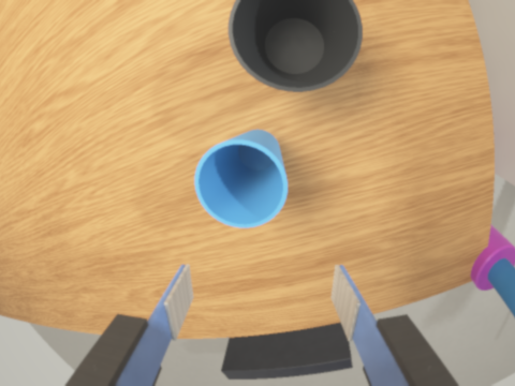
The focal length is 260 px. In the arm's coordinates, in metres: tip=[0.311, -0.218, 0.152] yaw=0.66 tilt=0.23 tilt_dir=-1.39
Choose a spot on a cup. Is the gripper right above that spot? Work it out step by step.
Cup: at (243, 179)
Spot straight below the gripper: (278, 182)
Offset right in the image ≈ -0.032 m
Offset up in the image ≈ 0.014 m
Image right, in the arm's axes = (cos(yaw), sin(yaw)) = (cos(0.66), sin(0.66)) = (0.790, 0.613)
Image up, in the arm's axes = (-sin(yaw), cos(yaw)) = (-0.613, 0.790)
Move = offset right × image right + offset up × image up = -0.032 × (0.790, 0.613) + 0.014 × (-0.613, 0.790) = (-0.034, -0.009) m
Goal = tip + move = (0.311, -0.218) + (-0.034, -0.009) = (0.277, -0.227) m
Length of the move = √((-0.034)² + (-0.009)²) = 0.035 m
Lined up (within 0.02 m)? 0.035 ≥ 0.02, so no
